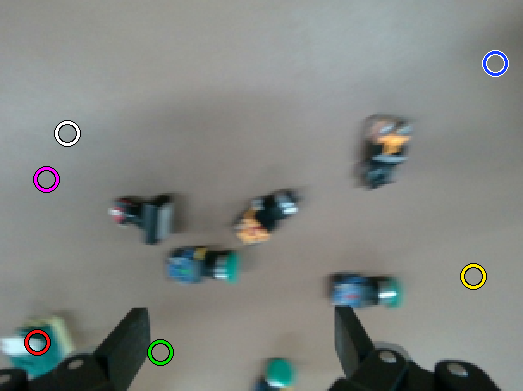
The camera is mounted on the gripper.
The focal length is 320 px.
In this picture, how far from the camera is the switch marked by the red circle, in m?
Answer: 0.386 metres
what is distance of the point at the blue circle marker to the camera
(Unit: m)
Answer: 0.315 metres
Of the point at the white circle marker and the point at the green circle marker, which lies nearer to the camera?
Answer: the point at the white circle marker
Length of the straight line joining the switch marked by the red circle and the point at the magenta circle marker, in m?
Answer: 0.205 metres
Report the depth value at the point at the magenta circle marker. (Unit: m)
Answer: 0.356 metres
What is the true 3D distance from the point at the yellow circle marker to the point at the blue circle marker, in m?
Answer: 0.254 metres
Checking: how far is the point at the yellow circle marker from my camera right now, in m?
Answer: 0.401 metres
